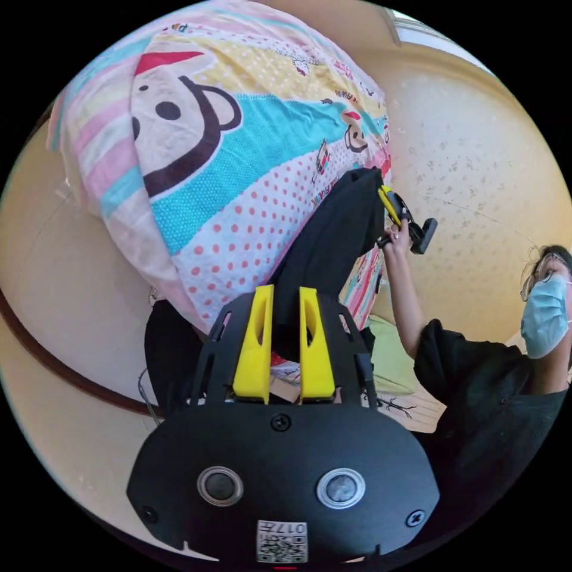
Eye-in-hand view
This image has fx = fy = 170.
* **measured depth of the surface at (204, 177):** 12 cm.
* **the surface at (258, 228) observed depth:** 19 cm.
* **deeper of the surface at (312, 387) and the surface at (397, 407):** The surface at (397, 407).
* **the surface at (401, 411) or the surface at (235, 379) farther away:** The surface at (401, 411).
